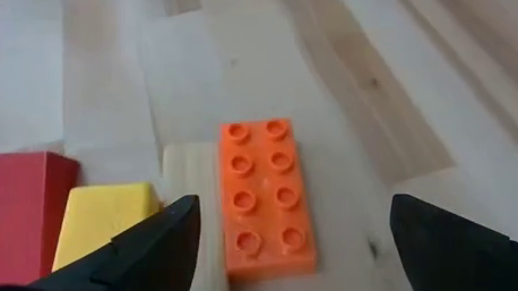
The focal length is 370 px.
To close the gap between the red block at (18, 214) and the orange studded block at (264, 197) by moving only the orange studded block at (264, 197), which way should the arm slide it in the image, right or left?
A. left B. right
A. left
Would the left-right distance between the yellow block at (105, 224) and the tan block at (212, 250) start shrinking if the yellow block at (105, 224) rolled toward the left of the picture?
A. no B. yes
A. no
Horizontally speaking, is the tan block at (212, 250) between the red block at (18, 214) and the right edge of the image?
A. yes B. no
A. yes
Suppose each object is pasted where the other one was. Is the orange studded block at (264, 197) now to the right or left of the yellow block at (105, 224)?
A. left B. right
A. left
